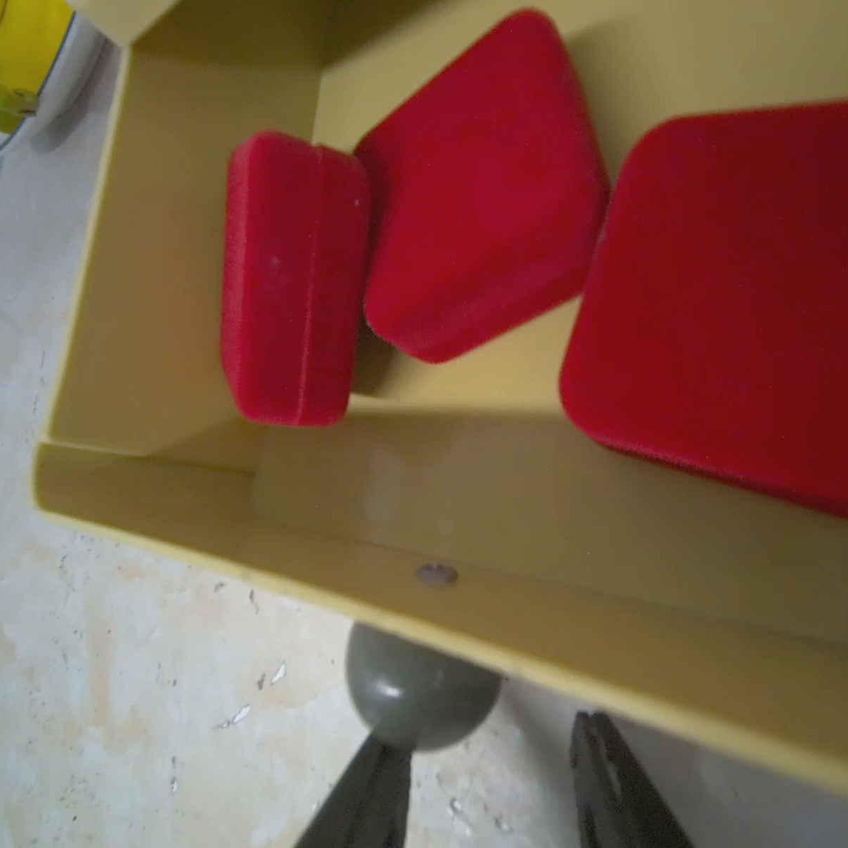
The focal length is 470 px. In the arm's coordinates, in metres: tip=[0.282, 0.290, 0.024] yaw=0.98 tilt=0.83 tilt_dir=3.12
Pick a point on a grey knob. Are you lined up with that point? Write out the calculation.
Grey knob: at (422, 699)
Going straight down, the gripper lands at: (525, 706)
Error right in the image ≈ 0.003 m
Error up in the image ≈ 0.010 m
Image right, in the arm's axes = (cos(yaw), sin(yaw)) = (cos(0.98), sin(0.98)) = (0.557, 0.830)
Image up, in the arm's axes = (-sin(yaw), cos(yaw)) = (-0.830, 0.557)
Move = error right × image right + error up × image up = 0.003 × (0.557, 0.830) + 0.010 × (-0.830, 0.557) = (-0.007, 0.008) m
New position = tip + move = (0.282, 0.290) + (-0.007, 0.008) = (0.275, 0.298) m
Length of the move = √((-0.007)² + 0.008²) = 0.011 m
Lined up (within 0.02 m)? 0.011 < 0.02, so yes
